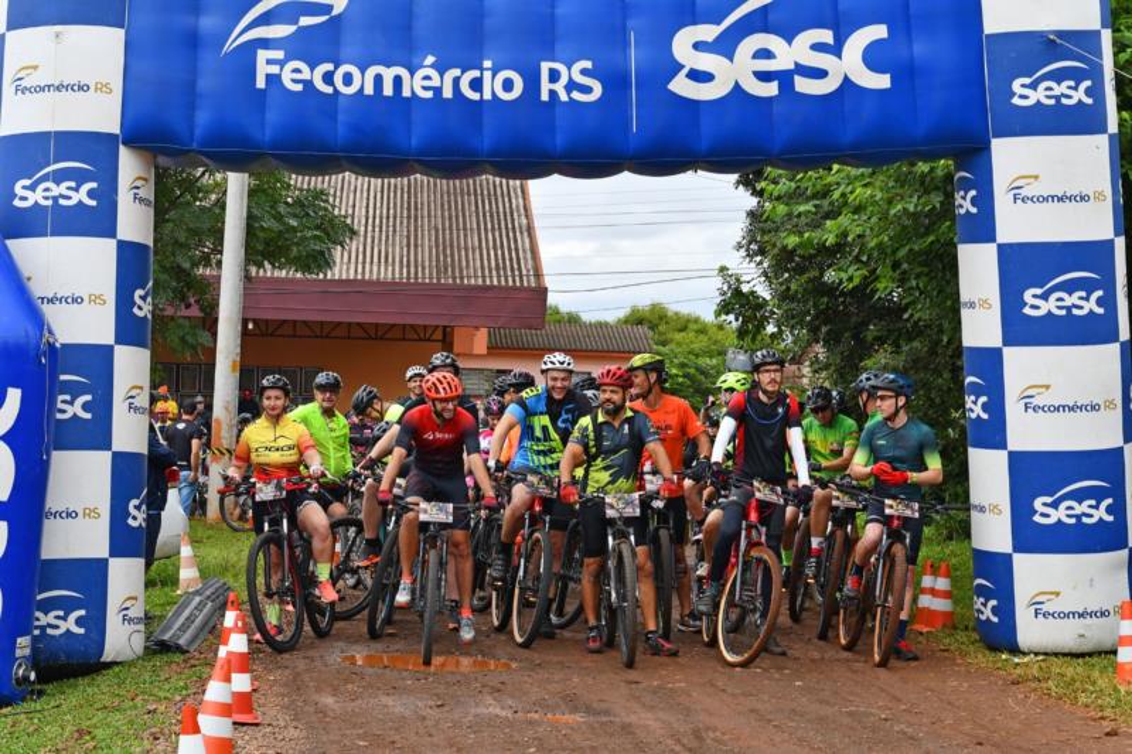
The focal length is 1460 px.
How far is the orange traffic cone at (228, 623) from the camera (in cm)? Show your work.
Opposite edges: (235, 592), (222, 656)
Physical size ≈ 34.0 cm
Size in the image = √((235 − 222)² + (656 − 592)²) = 65 px
Distance = focal length × physical size ÷ size in the image = 1460 × 34.0 ÷ 65 = 763.7 cm
